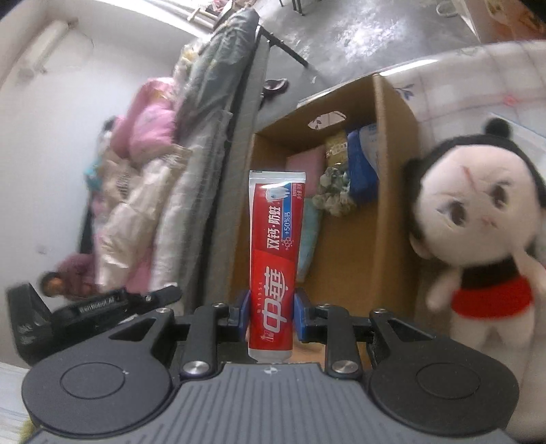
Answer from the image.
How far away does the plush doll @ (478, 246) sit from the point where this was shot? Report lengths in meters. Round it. 0.16 m.
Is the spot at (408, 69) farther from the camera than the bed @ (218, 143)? No.
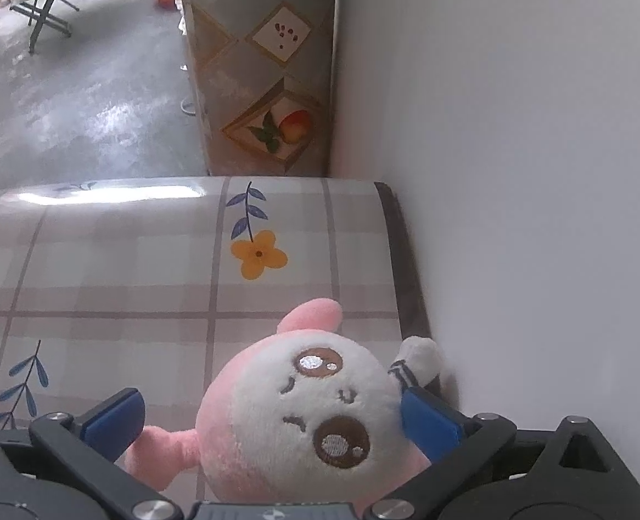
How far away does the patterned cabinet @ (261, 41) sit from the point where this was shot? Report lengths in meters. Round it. 0.41 m.
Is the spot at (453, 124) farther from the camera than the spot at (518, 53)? Yes.
